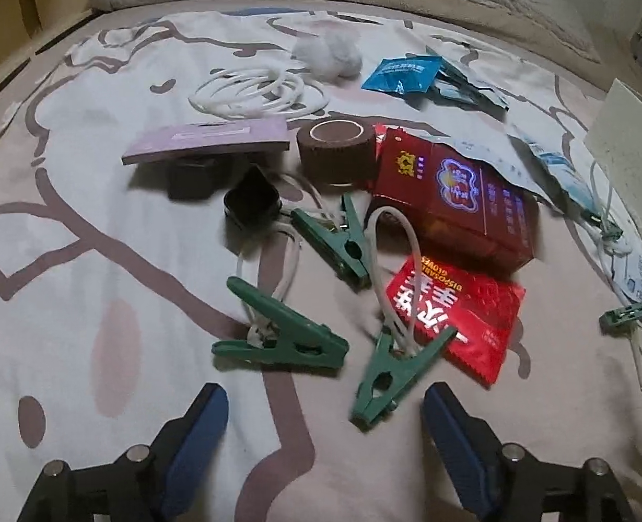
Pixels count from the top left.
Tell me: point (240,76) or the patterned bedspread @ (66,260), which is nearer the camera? The patterned bedspread @ (66,260), I think.
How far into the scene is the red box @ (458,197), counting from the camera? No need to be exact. 15 centimeters or so.
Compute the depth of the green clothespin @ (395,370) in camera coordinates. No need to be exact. The depth is 11 centimeters.
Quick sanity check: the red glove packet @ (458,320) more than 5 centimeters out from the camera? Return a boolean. true
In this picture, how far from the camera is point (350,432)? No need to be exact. 11 centimeters.
